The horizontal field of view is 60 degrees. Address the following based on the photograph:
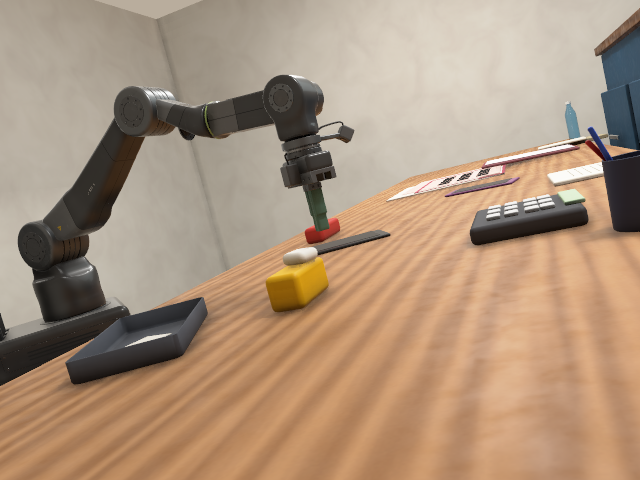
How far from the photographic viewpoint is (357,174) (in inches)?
214.53

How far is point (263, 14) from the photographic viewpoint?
5.443 meters

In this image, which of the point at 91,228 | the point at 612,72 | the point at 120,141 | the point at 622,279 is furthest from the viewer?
the point at 612,72

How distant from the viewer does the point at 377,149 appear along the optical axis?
5340 millimetres

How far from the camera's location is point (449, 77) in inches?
197.29

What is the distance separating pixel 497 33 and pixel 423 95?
2.629ft

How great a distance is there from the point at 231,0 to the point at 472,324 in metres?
5.598

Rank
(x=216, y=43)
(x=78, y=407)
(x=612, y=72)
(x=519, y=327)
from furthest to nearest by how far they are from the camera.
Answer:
(x=216, y=43), (x=612, y=72), (x=78, y=407), (x=519, y=327)

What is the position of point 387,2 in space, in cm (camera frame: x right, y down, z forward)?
(61.4, -215.9, 505.7)

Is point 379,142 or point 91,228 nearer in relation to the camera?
point 91,228

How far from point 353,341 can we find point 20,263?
3.669m

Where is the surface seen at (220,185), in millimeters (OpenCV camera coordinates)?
(-1063, -582, 5946)

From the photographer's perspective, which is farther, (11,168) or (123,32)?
(123,32)

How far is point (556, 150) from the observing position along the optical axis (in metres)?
2.819

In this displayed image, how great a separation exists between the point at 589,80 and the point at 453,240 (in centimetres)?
426.1

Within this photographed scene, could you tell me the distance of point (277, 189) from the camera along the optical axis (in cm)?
574.6

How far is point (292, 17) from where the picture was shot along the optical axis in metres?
5.358

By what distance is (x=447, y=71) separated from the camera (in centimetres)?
500.7

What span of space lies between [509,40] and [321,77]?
5.668 ft

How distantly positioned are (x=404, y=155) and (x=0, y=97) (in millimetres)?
3331

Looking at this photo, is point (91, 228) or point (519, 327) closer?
point (519, 327)

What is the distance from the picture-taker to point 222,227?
6.035 m

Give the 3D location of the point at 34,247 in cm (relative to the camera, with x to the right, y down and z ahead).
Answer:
(-66.1, 1.7, 128.8)
